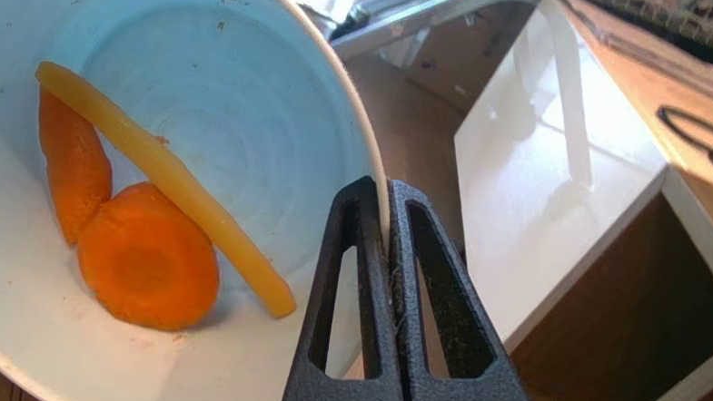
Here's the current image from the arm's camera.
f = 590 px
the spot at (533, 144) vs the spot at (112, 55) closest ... the spot at (112, 55)
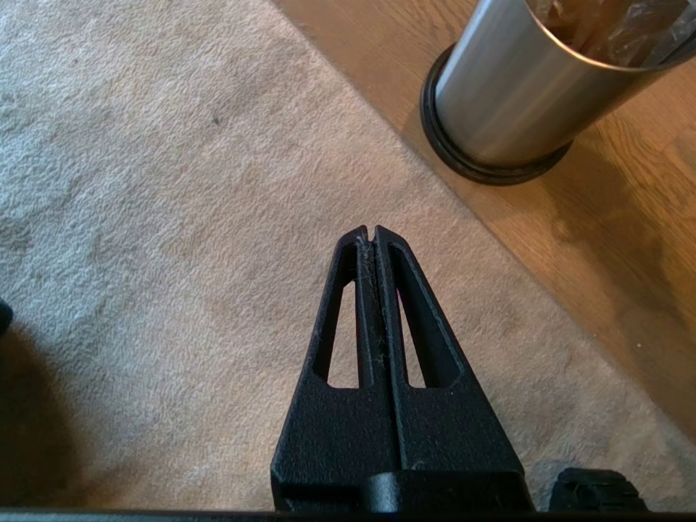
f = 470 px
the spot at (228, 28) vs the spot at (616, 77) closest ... the spot at (616, 77)
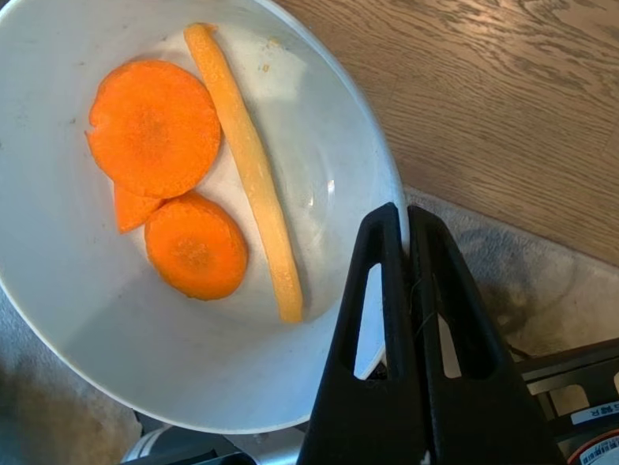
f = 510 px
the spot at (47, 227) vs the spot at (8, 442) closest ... the spot at (47, 227)
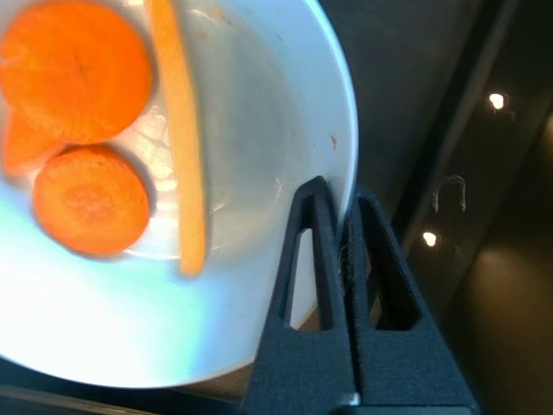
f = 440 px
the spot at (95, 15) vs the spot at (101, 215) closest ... the spot at (95, 15)
